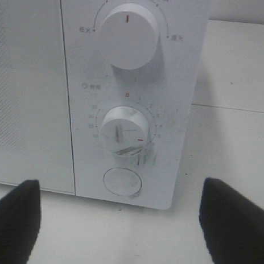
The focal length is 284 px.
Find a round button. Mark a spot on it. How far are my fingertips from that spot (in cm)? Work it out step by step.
Where the fingertips would meet: at (120, 199), depth ≈ 12.0 cm
Round button: at (122, 182), depth ≈ 26.0 cm
Forward = object depth − fingertip depth = 26.0 − 12.0 = 14.0 cm
Right of the fingertips ≈ 0.2 cm
Down from the fingertips ≈ 2.1 cm
Distance = √(forward² + right² + down²) = √(14.0² + 0.2² + 2.1²) = 14.2 cm
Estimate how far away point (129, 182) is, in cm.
25.9
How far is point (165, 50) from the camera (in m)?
0.19
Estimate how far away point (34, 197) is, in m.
0.11
